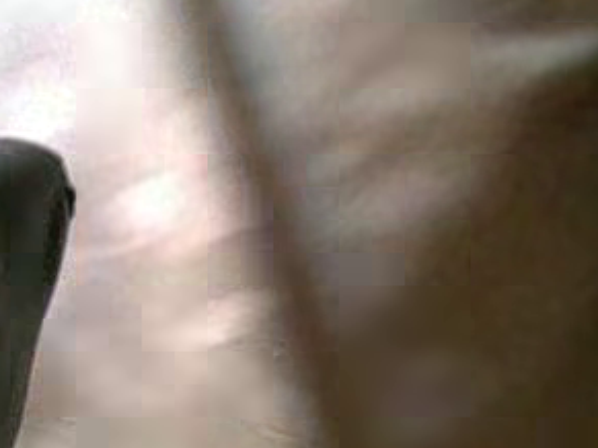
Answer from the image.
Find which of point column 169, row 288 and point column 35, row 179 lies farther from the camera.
point column 169, row 288

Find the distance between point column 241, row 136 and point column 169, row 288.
3.2cm

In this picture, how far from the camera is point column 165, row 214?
14.7cm

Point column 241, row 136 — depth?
15.6cm

